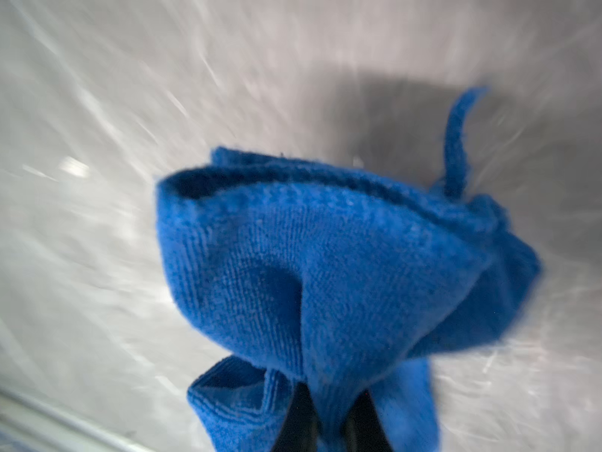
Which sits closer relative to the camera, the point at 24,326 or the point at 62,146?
the point at 62,146

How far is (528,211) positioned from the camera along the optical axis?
104 mm

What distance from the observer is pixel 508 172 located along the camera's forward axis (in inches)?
4.04

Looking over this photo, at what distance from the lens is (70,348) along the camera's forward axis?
8.11 inches

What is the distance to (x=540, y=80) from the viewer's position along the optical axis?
9.3cm

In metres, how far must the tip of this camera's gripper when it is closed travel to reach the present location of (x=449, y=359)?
0.08

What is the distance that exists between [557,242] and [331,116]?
0.11 m

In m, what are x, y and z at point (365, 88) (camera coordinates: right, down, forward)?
(0.030, -0.058, 0.112)

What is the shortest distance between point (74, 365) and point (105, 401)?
36mm

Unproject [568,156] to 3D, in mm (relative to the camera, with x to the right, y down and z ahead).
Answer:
(110, -27, 96)

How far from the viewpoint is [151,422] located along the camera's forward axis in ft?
0.65

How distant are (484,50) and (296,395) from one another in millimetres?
137

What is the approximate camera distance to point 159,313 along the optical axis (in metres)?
0.17

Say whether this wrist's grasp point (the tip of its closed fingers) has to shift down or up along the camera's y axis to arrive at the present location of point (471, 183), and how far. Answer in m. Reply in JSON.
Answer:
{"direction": "up", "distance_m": 0.067}

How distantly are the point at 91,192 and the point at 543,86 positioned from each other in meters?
0.24

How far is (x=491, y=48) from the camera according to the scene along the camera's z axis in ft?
0.31

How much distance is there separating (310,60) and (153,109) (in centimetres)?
9.1

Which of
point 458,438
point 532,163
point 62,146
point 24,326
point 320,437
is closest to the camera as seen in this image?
point 320,437

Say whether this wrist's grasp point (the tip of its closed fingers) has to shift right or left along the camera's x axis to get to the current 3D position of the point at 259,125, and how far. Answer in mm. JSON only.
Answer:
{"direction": "left", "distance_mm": 28}

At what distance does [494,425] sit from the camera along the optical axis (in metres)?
0.13

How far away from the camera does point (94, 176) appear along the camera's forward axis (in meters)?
0.17

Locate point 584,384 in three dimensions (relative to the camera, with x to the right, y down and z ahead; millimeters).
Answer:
(134, 70, 111)

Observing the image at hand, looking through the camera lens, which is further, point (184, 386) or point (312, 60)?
point (184, 386)

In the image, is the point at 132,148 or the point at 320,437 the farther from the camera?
the point at 132,148

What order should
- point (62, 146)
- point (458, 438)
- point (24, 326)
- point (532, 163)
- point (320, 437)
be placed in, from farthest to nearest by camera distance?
point (24, 326)
point (62, 146)
point (458, 438)
point (532, 163)
point (320, 437)

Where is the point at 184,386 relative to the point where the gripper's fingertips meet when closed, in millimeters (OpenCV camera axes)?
(-86, 54, 86)

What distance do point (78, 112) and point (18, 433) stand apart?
0.911 feet
